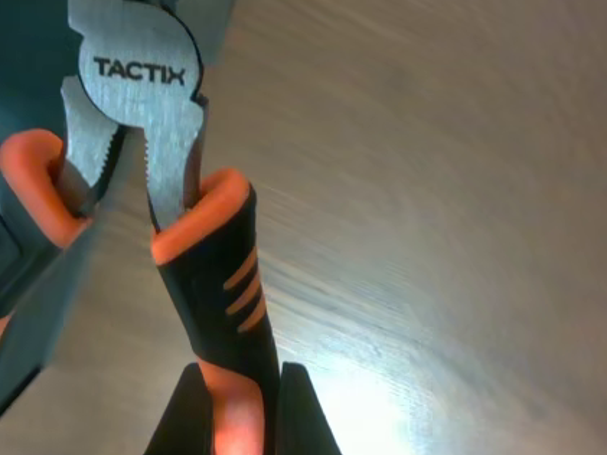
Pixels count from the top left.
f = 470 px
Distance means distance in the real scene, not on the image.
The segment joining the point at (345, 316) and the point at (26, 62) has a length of 256mm.
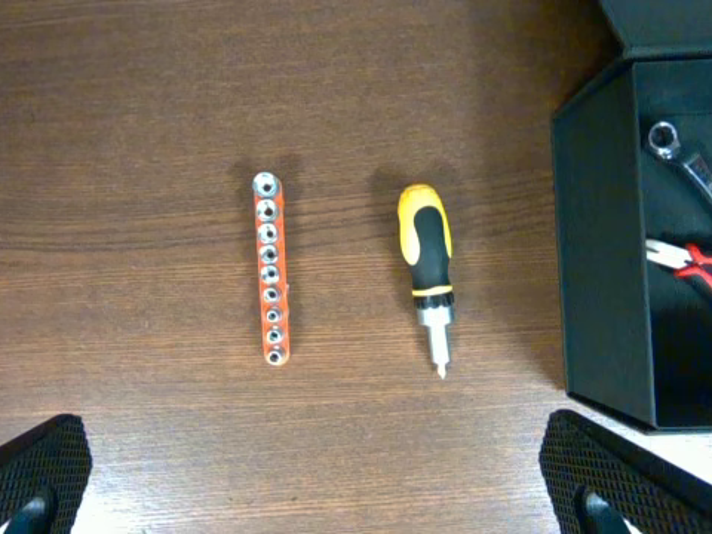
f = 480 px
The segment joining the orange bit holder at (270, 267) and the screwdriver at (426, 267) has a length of 95mm.
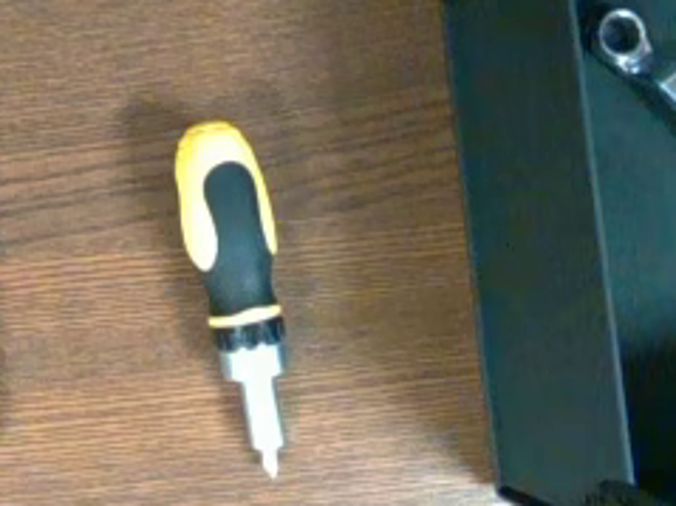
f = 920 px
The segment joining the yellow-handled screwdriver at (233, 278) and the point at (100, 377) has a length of 61mm.
